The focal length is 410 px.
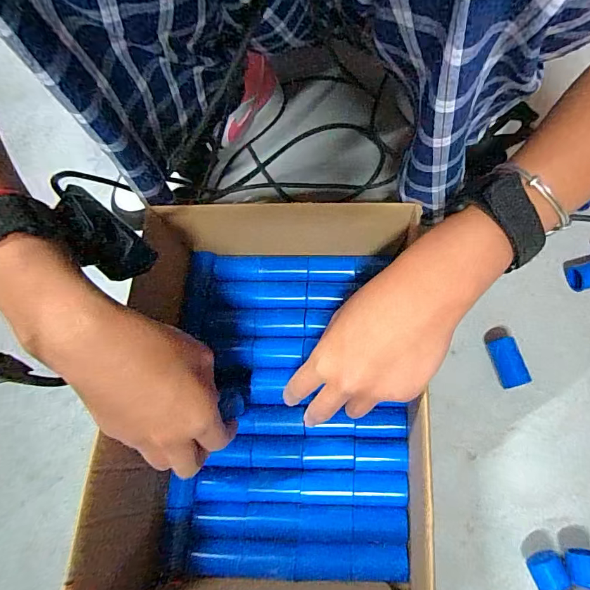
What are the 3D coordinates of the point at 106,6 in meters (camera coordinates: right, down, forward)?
(-0.087, -0.137, 0.209)

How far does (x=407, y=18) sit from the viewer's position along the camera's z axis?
168 millimetres

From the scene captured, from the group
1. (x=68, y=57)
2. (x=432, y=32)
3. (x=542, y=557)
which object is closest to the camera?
(x=432, y=32)

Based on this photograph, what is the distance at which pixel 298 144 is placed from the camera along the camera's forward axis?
1.655 feet

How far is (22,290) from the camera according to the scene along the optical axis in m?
0.230

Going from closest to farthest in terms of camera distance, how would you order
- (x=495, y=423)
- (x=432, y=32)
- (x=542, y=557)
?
(x=432, y=32), (x=542, y=557), (x=495, y=423)

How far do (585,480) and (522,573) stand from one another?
0.096m

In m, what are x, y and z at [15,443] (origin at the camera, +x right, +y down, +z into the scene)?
(-0.260, 0.141, 0.416)

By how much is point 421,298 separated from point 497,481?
0.708ft

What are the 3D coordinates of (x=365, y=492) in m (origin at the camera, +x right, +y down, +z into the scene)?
(0.059, 0.160, 0.321)

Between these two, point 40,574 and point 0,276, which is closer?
point 0,276

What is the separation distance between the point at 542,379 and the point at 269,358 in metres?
0.256

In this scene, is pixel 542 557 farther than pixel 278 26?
No

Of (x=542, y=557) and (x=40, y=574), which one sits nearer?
(x=542, y=557)

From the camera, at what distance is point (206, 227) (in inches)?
14.11

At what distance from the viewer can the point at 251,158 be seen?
1.682 ft

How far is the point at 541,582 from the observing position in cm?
28.9

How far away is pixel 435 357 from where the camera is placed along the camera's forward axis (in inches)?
9.59

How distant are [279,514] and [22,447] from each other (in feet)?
0.849

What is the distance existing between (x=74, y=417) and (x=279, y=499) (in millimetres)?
219

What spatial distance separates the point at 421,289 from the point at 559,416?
23.2cm

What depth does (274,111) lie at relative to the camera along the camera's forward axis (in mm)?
508

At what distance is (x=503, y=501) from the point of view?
328 mm
